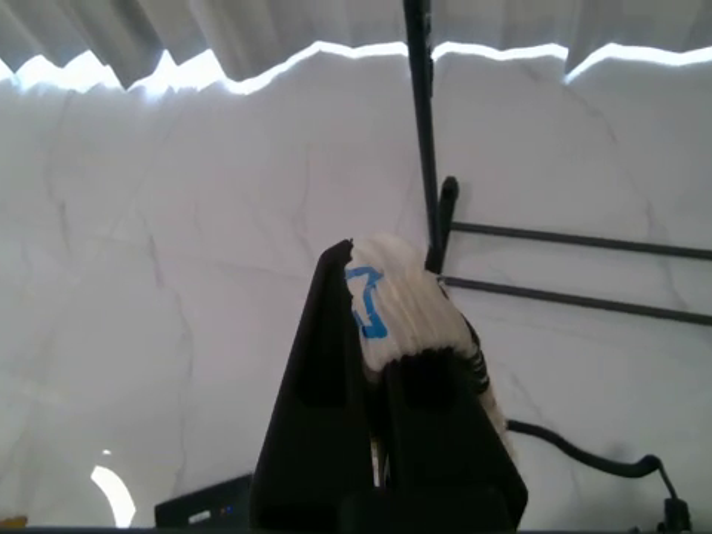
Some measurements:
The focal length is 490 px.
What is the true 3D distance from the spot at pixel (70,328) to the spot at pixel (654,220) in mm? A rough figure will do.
1358

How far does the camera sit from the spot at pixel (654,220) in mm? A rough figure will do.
1067

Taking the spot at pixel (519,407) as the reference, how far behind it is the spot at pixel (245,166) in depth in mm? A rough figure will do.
385

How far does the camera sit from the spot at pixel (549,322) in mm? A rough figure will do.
993

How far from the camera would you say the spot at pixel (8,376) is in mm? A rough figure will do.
1093

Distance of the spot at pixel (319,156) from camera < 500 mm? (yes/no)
No.

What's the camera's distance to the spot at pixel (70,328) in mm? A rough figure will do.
1134

